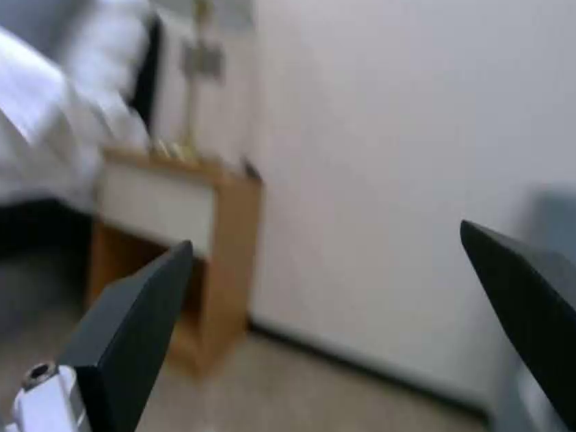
Tell me the distance from the viewpoint to the point at column 198, row 305.
1181 millimetres
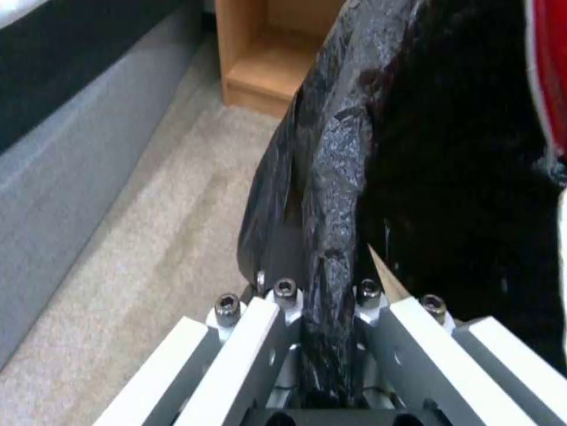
Tell me the distance from the viewpoint to the point at column 44, row 175.
454 millimetres
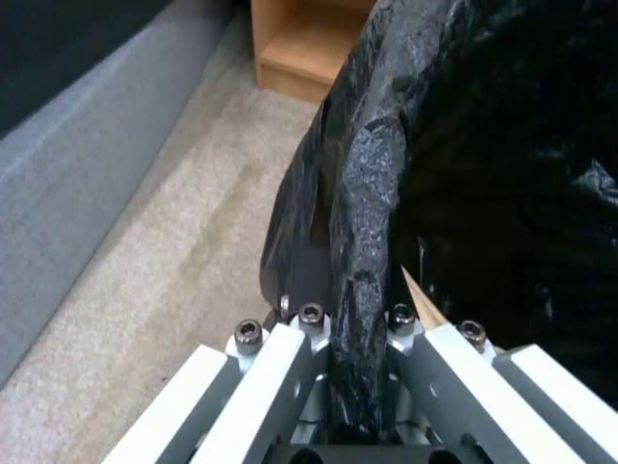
Tell me the distance from the viewpoint to the point at column 131, row 353.
456 millimetres
